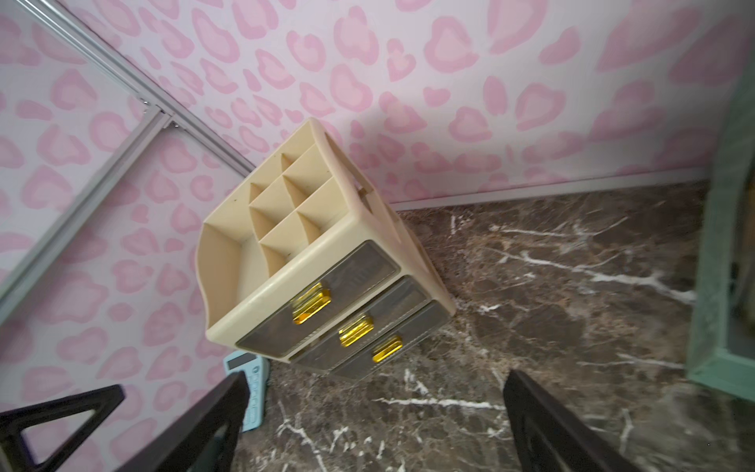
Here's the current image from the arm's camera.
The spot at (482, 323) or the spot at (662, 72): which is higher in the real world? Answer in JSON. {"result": "spot at (662, 72)"}
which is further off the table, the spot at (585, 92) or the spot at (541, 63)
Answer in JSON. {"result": "spot at (541, 63)"}
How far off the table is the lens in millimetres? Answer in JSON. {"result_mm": 390}
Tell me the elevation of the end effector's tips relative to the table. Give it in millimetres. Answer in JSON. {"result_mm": 301}
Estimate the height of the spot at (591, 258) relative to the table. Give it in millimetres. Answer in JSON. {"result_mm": 0}
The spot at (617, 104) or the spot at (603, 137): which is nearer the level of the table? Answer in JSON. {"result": "spot at (603, 137)"}
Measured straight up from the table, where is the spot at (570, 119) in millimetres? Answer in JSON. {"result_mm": 90}
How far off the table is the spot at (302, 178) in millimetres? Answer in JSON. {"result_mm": 266}
